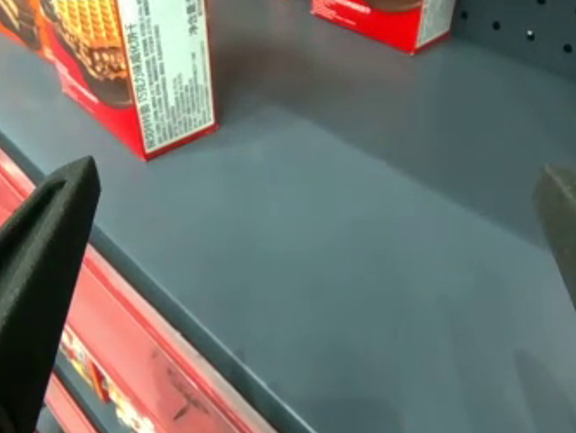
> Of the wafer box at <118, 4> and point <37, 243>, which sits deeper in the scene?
wafer box at <118, 4>
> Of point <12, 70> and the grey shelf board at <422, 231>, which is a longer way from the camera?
point <12, 70>
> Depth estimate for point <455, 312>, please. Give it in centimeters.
23.9
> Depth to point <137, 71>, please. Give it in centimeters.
27.5
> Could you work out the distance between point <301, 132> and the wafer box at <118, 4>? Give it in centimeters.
12.6
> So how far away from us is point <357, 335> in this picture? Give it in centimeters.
23.1
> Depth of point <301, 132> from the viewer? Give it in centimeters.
33.2
